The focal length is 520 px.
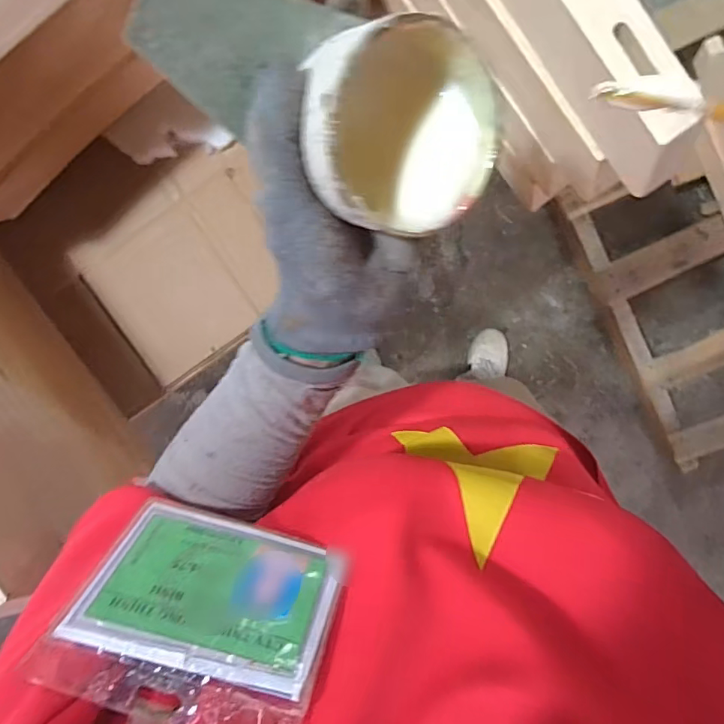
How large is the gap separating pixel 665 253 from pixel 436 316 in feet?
1.786

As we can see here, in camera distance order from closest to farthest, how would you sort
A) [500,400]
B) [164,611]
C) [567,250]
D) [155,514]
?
1. [164,611]
2. [155,514]
3. [500,400]
4. [567,250]

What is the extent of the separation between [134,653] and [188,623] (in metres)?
0.020

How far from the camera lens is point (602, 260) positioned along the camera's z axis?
3.919ft

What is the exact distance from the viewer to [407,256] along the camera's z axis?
27.0 centimetres

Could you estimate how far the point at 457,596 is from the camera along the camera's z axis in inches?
8.32

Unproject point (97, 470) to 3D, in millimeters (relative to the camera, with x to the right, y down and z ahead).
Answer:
(-231, 95, 455)

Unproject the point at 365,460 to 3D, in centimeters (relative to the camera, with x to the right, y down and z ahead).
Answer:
(0.3, 5.7, 29.6)

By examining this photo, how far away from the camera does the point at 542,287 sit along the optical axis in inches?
50.46

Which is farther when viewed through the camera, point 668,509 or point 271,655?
point 668,509

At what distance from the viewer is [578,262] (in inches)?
50.21

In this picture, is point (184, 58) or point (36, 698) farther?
point (184, 58)

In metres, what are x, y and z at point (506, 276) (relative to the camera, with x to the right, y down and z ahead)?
(0.362, -0.213, 1.291)

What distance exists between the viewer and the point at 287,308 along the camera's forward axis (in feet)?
0.853

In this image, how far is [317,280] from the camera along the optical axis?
23.9 cm

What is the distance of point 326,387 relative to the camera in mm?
294

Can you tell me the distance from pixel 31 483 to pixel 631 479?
1.405m

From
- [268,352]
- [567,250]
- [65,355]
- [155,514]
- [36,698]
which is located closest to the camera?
[36,698]

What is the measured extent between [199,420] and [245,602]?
144 mm

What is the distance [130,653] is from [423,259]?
3.894 ft

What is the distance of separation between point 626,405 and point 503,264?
18.98 inches

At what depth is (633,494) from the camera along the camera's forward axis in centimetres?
140.5

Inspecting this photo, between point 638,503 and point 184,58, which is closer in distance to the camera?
point 184,58
